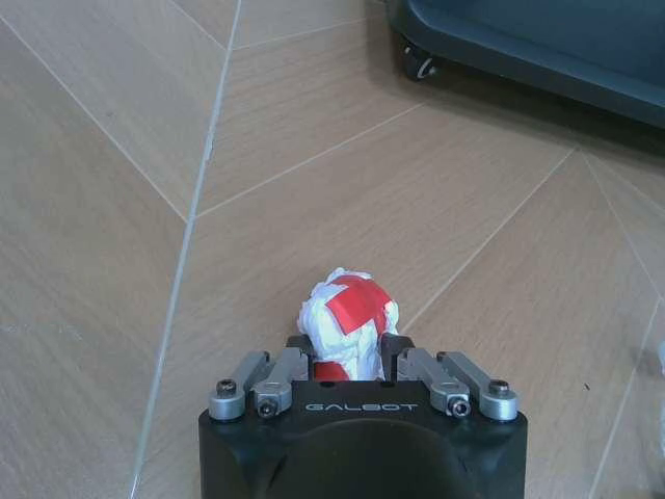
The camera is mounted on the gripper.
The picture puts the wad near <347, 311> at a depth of 186 mm.
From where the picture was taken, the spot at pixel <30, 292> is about 204 mm away.
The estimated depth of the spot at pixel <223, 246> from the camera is 251 mm.
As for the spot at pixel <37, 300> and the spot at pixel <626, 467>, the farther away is the spot at pixel <626, 467>.
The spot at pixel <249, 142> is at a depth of 307 mm.
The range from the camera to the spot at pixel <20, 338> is 192 mm.
